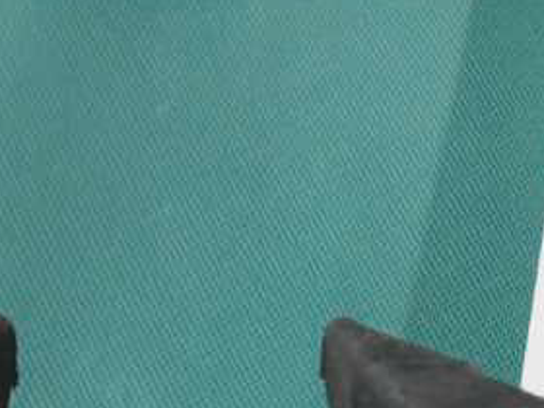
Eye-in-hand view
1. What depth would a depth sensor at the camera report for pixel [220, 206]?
Approximately 27.7 centimeters
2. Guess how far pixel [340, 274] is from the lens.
Approximately 27.7 centimeters
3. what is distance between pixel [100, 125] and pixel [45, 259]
Approximately 3.3 centimeters
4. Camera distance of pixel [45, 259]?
Approximately 26.5 centimeters
